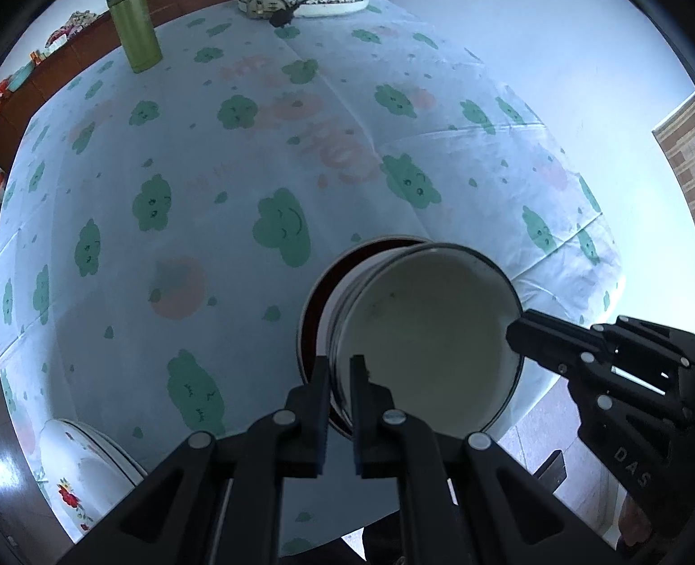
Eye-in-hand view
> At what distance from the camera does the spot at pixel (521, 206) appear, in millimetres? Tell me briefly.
Depth: 268 millimeters.
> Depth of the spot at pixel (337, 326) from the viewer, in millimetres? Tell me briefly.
111 millimeters or so.
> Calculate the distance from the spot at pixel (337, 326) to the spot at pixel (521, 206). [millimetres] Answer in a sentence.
The distance is about 282 millimeters.
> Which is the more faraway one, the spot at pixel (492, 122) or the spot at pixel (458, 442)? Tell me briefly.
Looks like the spot at pixel (492, 122).
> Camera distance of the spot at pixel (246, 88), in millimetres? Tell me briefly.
257 millimeters.
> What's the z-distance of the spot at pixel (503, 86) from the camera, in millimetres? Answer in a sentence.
It's 348 millimeters away.
